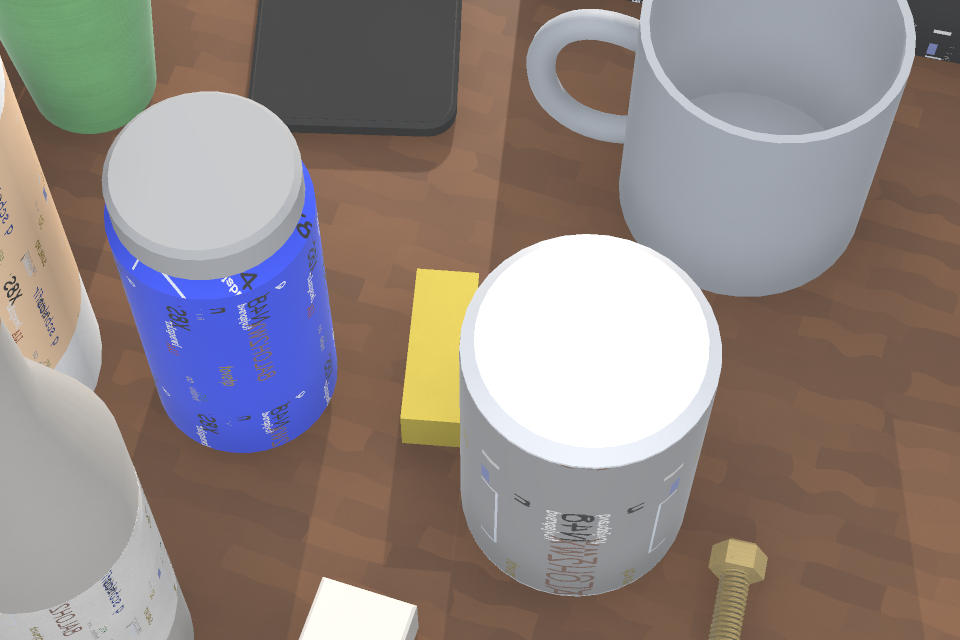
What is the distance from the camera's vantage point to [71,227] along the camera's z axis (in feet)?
2.225

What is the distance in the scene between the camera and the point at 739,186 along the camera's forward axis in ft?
1.986

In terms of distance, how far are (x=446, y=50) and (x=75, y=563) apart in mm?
293

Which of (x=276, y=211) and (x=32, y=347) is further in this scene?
(x=32, y=347)

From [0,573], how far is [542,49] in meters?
0.264

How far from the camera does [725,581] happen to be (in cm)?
60.4

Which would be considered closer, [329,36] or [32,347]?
[32,347]

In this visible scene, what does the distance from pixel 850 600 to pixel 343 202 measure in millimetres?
225

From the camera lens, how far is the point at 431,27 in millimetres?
710

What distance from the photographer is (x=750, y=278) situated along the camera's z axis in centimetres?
65.5

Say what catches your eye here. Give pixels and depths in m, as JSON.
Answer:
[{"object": "mug", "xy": [756, 81], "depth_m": 0.695}, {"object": "can", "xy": [583, 410], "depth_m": 0.523}]

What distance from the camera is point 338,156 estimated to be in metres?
0.693

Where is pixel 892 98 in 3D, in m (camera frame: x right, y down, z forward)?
(0.127, -0.068, 0.589)

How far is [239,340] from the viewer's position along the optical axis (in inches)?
22.11

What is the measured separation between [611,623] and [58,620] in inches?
7.45

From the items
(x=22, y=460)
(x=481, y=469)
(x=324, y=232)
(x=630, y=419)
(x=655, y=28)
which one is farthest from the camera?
(x=324, y=232)

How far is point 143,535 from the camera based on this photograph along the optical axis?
513 mm

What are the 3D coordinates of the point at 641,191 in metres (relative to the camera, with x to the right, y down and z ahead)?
(0.055, -0.044, 0.649)
